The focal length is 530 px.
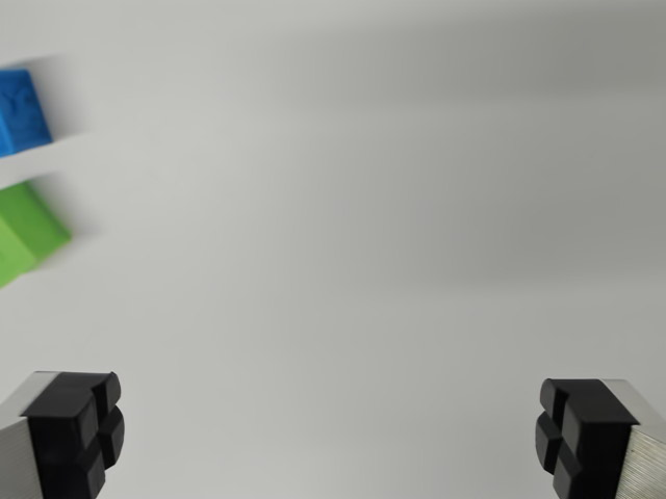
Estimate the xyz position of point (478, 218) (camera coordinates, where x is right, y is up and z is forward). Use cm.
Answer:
(10.4, 2.5, 40.1)

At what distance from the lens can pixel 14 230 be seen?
0.354m

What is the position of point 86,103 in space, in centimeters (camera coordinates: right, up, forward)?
(-17.9, 10.5, 37.5)

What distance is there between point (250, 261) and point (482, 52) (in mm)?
227

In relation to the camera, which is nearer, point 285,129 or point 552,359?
point 285,129

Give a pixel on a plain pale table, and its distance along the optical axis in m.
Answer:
(354, 208), 0.398 m

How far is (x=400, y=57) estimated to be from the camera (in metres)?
0.366

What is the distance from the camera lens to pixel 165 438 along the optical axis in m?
0.461

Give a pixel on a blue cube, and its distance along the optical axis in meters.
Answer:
(21, 109), 0.354 meters

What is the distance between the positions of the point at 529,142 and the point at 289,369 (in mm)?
258

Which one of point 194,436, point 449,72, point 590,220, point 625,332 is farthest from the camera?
point 194,436

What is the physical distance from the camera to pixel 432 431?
0.459 m

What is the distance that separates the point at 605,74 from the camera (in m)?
0.369

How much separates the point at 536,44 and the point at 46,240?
368 mm

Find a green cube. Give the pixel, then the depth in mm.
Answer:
(27, 231), 365 mm

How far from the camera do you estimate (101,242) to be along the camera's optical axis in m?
0.407

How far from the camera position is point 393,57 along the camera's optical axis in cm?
36.6

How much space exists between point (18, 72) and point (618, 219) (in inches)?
17.33

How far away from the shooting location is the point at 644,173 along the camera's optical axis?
39.0cm
